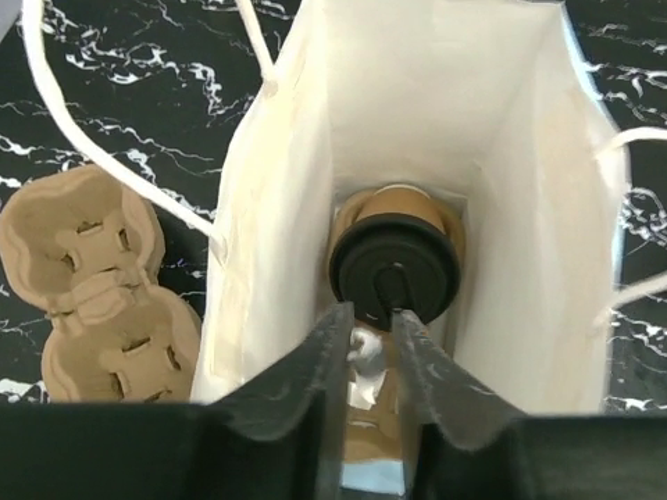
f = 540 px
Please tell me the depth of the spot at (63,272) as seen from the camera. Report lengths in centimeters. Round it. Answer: Approx. 44 cm.
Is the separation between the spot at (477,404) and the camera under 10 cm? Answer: Yes.
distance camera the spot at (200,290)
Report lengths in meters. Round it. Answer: Approx. 0.47 m.
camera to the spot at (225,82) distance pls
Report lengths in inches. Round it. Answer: Approx. 21 in.
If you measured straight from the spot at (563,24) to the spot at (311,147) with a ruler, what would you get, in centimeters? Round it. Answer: Approx. 14 cm.
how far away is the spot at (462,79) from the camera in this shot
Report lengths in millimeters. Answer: Approx. 286 mm.
